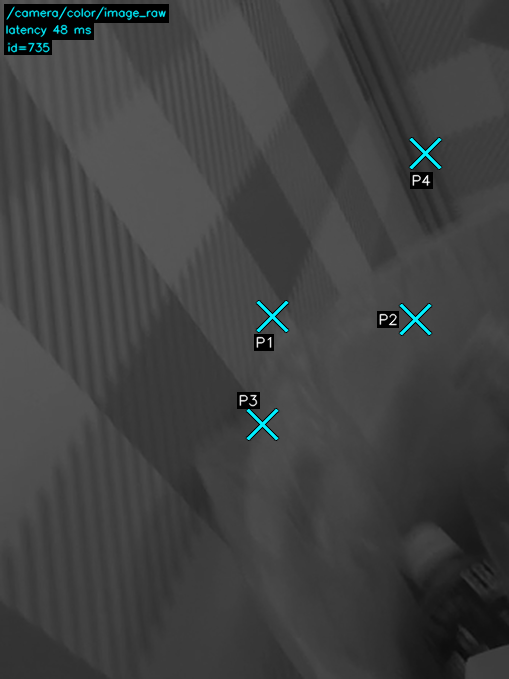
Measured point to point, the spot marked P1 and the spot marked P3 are 16 cm apart.
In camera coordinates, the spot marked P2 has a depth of 32 cm.
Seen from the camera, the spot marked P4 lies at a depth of 76 cm.
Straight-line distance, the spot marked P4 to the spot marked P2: 51 cm.
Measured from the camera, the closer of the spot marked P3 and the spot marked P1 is the spot marked P3.
